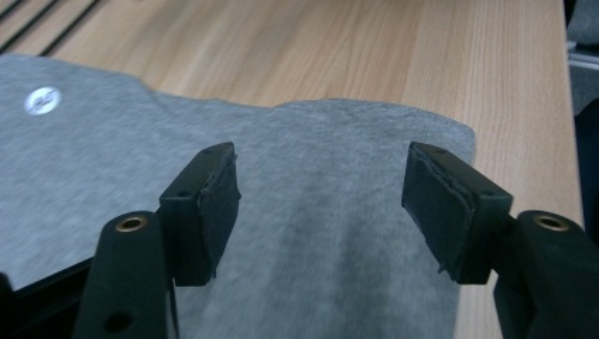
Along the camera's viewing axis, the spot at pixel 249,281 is 0.125 m out.
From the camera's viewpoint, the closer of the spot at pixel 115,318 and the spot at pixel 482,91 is the spot at pixel 115,318.
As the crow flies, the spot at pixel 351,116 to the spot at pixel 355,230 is 0.061 m.
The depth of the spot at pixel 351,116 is 0.160 m.
